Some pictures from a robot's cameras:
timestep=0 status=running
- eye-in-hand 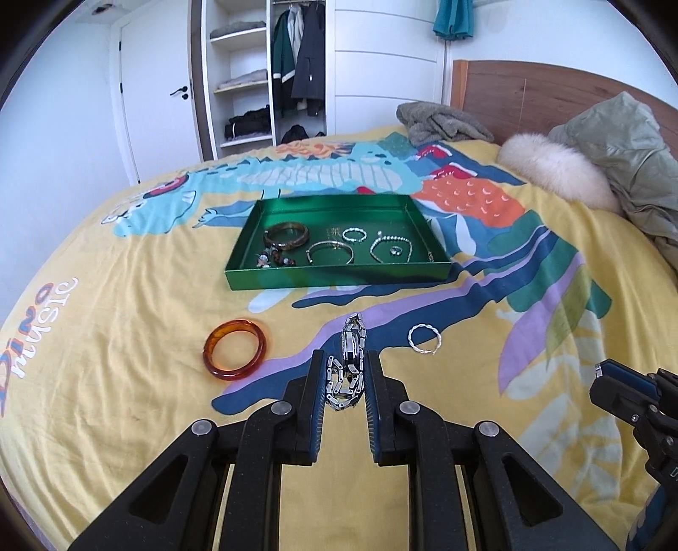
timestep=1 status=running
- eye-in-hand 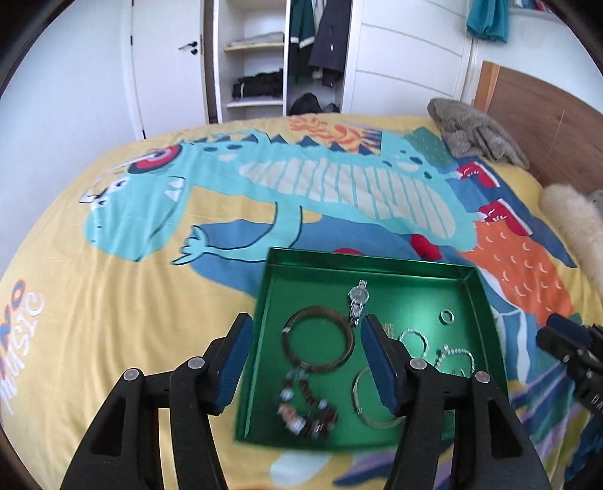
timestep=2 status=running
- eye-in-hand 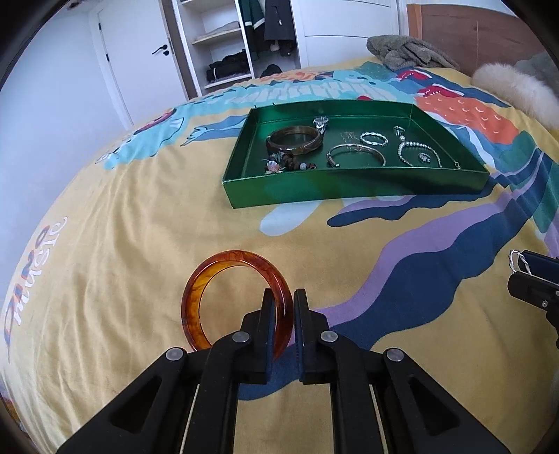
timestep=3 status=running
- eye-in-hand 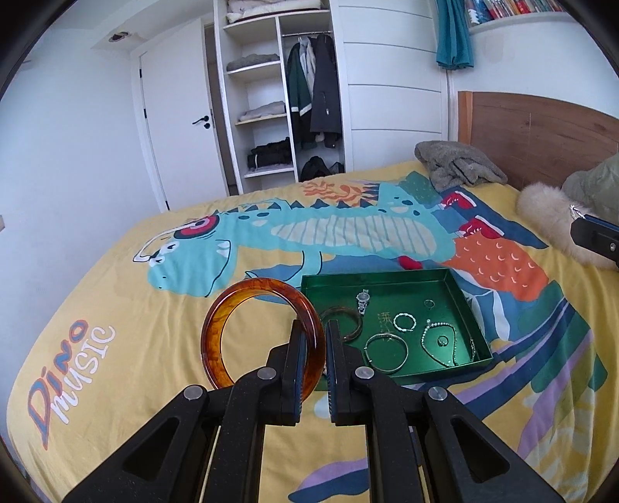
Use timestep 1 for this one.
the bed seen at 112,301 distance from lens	236 mm
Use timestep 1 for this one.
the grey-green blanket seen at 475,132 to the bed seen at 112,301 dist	895 mm
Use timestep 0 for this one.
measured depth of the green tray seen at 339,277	329 mm
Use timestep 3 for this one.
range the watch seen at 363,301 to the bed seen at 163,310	423 mm
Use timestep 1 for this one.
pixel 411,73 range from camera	879 mm
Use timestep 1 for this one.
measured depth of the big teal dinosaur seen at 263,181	434 mm
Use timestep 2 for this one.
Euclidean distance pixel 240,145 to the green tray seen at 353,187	145 mm
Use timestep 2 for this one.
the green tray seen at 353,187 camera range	184 mm
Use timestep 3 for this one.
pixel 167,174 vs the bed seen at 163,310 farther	Pixel 167,174
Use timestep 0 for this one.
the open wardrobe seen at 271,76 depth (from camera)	1107 mm
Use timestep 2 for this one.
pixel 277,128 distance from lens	313 mm
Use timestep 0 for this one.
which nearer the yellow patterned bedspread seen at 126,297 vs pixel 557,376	Pixel 557,376
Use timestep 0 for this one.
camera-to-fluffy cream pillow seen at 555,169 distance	361 mm
